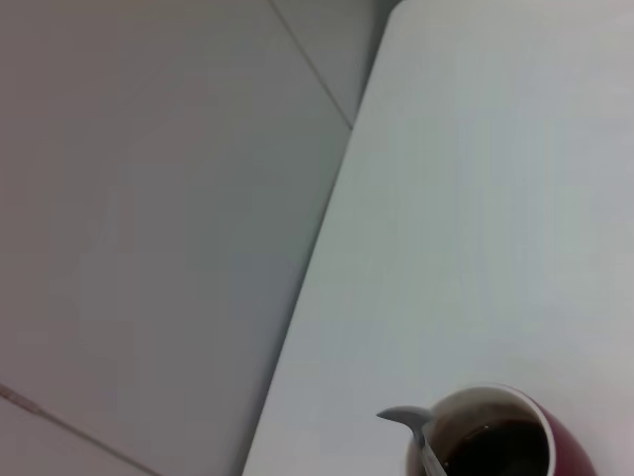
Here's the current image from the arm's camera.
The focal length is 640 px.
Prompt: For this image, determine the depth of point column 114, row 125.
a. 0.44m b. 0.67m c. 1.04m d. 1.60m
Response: a

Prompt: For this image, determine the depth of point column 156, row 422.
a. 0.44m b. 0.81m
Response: a

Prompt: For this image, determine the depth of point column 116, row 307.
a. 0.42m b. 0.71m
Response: a

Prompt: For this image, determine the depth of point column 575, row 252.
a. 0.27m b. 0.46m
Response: b

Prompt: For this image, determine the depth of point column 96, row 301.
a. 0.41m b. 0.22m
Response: a

